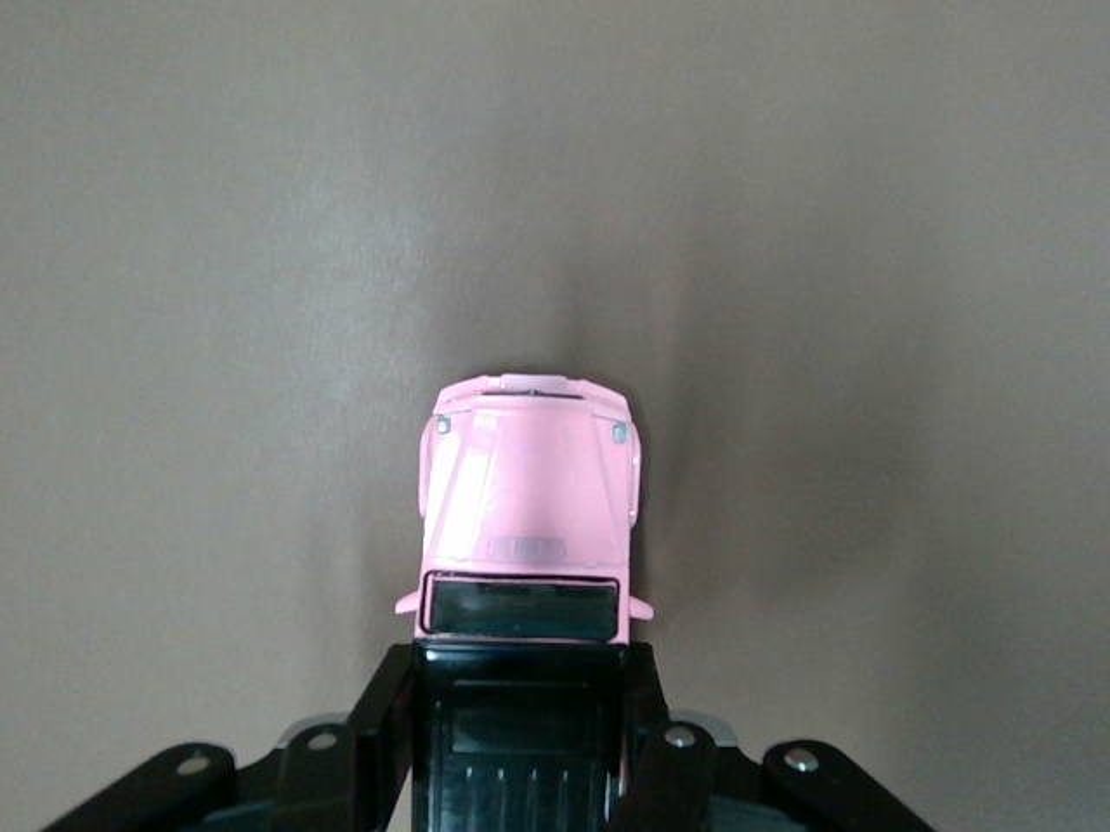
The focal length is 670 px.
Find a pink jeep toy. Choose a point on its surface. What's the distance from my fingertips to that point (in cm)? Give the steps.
Where the fingertips would meet: pixel (518, 677), depth: about 16.4 cm
Pink jeep toy: pixel (529, 458), depth: about 14.3 cm
Forward = object depth - fingertip depth = 14.3 - 16.4 = -2.1 cm
Right of the fingertips: about 0.4 cm
Down from the fingertips: about -5.5 cm
Straight-line distance = sqrt(forward^2 + right^2 + down^2) = sqrt((-2.1)^2 + 0.4^2 + (-5.5)^2) = 5.9 cm
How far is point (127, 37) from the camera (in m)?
0.159
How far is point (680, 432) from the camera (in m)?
0.176
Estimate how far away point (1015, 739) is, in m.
0.191
